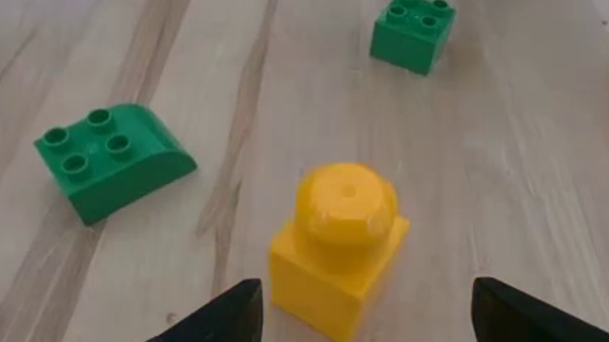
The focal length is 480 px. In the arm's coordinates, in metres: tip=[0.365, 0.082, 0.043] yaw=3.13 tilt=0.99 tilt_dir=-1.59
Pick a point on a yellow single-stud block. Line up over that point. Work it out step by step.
Yellow single-stud block: pixel (338, 249)
Going straight down, the gripper lands at: (358, 339)
Gap right in the picture ≈ -0.006 m
Gap up in the picture ≈ 0.008 m
Picture right, in the arm's axes = (cos(yaw), sin(yaw)) = (cos(3.13), sin(3.13)) = (-1.000, 0.012)
Picture up, in the arm's axes = (-sin(yaw), cos(yaw)) = (-0.012, -1.000)
Move = gap right × picture right + gap up × picture up = -0.006 × (-1.000, 0.012) + 0.008 × (-0.012, -1.000) = (0.006, -0.008) m
New position = tip + move = (0.365, 0.082) + (0.006, -0.008) = (0.371, 0.074) m
Length of the move = √(0.006² + (-0.008)²) = 0.010 m
Lined up before the move (within 0.02 m)? 0.010 < 0.02, so yes
